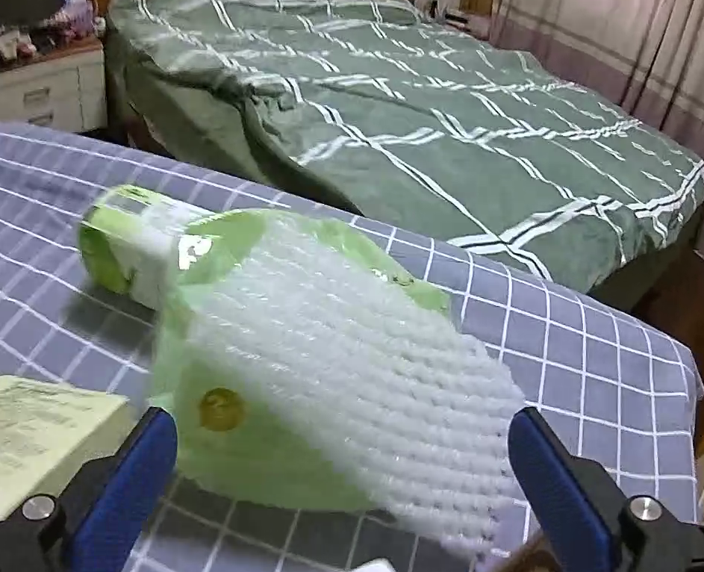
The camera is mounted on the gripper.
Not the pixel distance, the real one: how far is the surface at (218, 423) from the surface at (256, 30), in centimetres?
166.1

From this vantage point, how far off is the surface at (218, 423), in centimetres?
15.6

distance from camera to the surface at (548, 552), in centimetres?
15.0

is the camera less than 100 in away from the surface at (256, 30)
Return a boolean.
True

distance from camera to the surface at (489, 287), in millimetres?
272

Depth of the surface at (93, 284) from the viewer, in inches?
9.6

